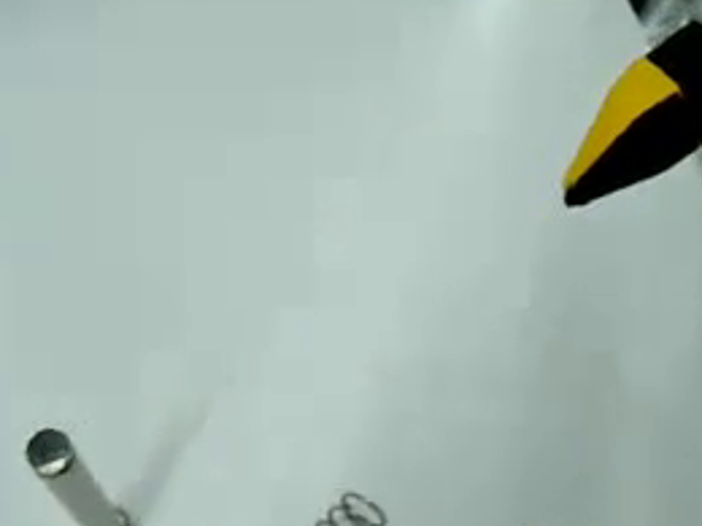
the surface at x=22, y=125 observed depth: 29.8 centimetres
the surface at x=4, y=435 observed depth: 16.5 centimetres
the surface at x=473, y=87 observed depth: 38.3 centimetres
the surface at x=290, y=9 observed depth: 46.0 centimetres
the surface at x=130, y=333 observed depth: 20.3 centimetres
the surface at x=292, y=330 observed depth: 21.3 centimetres
